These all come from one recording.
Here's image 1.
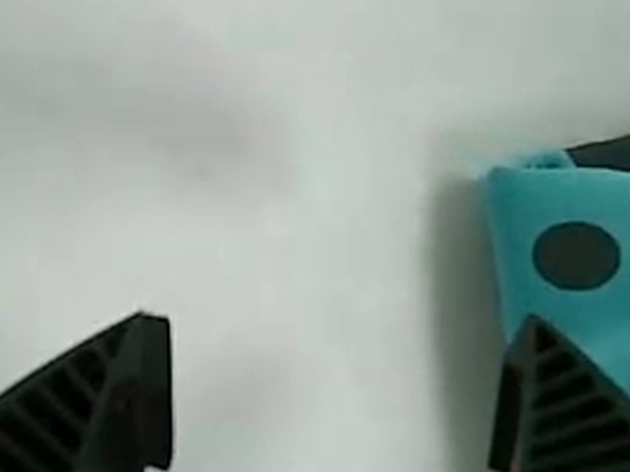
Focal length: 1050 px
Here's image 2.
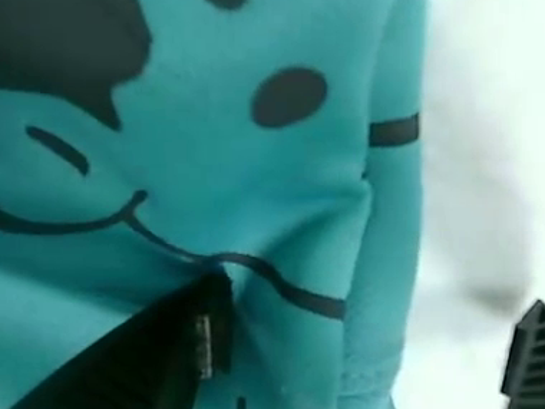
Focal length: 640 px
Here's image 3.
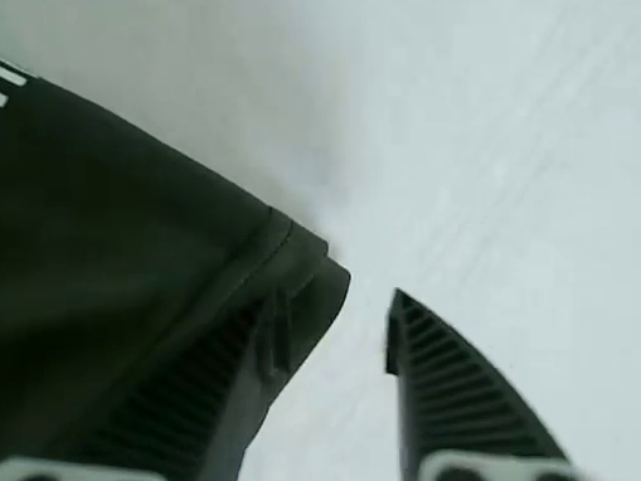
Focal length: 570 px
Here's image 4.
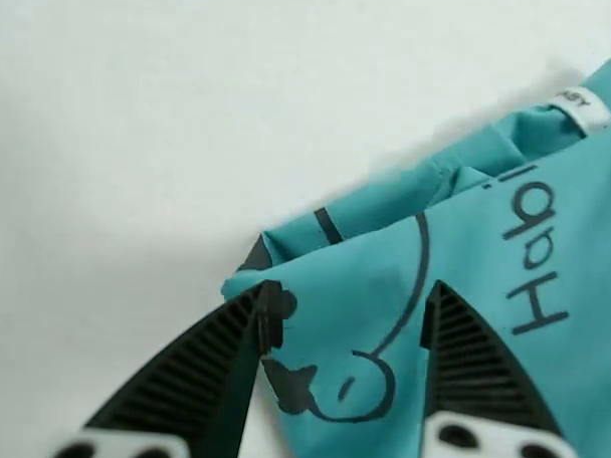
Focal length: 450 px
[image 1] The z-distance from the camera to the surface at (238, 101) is 0.158 m.
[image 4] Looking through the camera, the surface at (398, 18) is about 0.172 m away.
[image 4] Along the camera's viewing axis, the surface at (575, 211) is 0.154 m out.
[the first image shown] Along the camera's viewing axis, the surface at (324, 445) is 0.176 m out.
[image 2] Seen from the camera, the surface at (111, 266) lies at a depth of 0.128 m.
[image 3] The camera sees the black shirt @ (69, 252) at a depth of 0.133 m.
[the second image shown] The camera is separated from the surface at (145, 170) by 0.116 m.
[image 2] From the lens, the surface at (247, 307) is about 0.128 m away.
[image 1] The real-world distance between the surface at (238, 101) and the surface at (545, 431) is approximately 0.072 m.
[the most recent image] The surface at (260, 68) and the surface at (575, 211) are 0.124 m apart.
